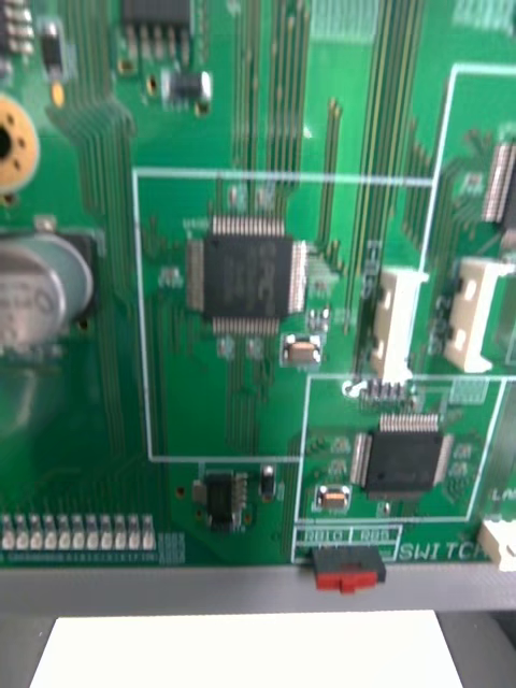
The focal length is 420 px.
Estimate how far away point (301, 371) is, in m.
0.053
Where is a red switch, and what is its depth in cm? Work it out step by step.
Pixel: (346, 568)
Edge pixels: (314, 569), (385, 569)
Size in the image = 385 − 314 = 71 px
Real size ≈ 1.0 cm
Distance = focal length × real size ÷ size in the image = 420 × 1.0 ÷ 71 = 5.9 cm
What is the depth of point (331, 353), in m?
0.052
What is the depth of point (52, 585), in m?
0.064
